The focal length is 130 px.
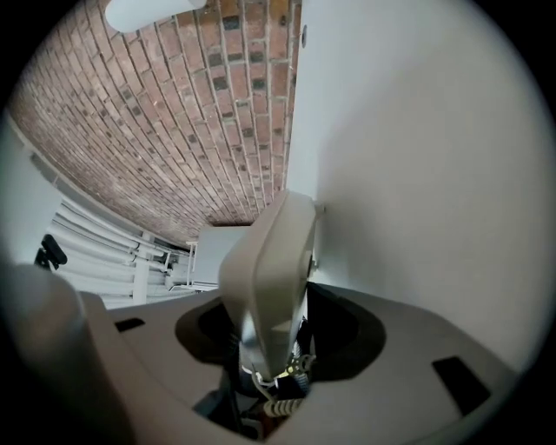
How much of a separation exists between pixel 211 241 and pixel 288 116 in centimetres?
102.6

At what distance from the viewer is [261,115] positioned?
0.375 metres

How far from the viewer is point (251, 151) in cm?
51.7

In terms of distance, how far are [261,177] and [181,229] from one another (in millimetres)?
1254

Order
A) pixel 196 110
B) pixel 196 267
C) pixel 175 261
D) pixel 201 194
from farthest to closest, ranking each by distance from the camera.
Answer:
1. pixel 175 261
2. pixel 196 267
3. pixel 201 194
4. pixel 196 110

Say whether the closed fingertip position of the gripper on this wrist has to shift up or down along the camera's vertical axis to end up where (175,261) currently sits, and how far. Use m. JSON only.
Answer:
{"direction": "down", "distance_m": 0.615}

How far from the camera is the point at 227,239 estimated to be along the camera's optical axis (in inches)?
41.03

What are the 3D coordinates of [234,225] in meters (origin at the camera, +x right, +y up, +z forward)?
(-0.422, -0.034, 1.245)

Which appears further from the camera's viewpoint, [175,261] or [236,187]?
[175,261]

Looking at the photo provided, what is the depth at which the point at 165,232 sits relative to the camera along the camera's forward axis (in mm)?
1375

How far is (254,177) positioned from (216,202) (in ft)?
1.231

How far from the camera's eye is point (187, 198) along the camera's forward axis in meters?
0.790

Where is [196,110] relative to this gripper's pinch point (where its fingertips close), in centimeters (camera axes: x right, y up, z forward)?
(-27.1, 43.2, 21.9)

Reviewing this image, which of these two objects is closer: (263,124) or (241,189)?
(263,124)

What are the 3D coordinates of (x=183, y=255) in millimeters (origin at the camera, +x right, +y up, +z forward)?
(-1680, -604, 2010)

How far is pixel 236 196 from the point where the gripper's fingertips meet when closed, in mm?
788

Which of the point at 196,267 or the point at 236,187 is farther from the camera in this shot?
the point at 196,267

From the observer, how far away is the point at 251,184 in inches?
28.33

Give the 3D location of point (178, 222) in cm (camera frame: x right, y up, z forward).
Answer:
(-98.7, -0.1, 112.2)

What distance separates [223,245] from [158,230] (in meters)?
1.106

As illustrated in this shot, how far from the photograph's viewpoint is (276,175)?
0.658 m

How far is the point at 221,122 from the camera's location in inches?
15.18

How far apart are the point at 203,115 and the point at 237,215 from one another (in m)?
0.787

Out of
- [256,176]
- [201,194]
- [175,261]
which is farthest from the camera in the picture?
[175,261]

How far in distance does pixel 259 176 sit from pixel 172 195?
0.626 m

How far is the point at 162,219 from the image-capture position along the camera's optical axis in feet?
3.437
